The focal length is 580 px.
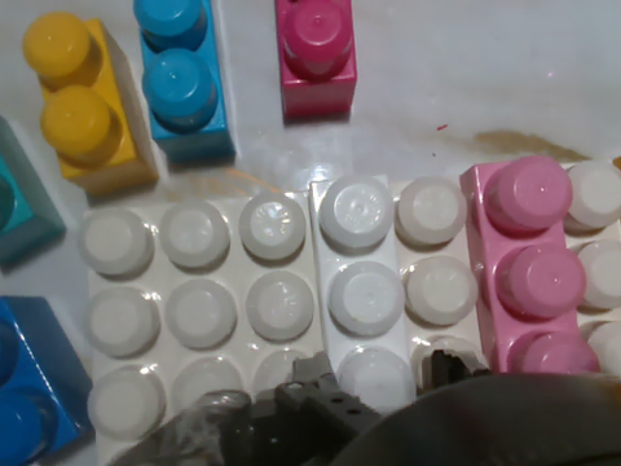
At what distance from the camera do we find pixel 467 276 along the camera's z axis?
9.00 inches

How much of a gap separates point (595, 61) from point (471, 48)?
5.8 centimetres

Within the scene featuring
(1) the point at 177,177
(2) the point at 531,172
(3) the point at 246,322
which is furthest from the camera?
(1) the point at 177,177

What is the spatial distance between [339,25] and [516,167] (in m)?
0.084

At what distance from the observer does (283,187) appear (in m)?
0.273

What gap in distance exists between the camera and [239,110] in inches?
10.90

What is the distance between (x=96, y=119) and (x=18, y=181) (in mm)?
49

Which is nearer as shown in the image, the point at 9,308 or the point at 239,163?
the point at 9,308

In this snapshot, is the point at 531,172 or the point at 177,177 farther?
the point at 177,177

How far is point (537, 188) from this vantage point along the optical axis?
21.5 centimetres

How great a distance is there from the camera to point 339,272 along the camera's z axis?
0.717 ft

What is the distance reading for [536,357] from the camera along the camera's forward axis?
0.211 meters

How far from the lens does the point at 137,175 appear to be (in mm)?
258

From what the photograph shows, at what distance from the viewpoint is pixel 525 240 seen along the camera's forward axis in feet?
0.755

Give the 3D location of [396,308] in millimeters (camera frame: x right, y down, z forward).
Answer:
(30, 27, 209)

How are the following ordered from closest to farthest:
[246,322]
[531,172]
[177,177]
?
[531,172], [246,322], [177,177]

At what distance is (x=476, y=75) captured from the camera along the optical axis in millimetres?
282

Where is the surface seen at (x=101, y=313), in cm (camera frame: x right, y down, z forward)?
(-8.2, 3.2, 22.5)

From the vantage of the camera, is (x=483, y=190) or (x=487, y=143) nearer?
(x=483, y=190)

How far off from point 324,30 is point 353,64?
2.4cm

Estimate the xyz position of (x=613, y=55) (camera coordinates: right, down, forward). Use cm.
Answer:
(14.2, -8.4, 28.5)

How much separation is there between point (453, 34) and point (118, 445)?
0.773 feet

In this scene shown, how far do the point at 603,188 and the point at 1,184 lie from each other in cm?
23.4
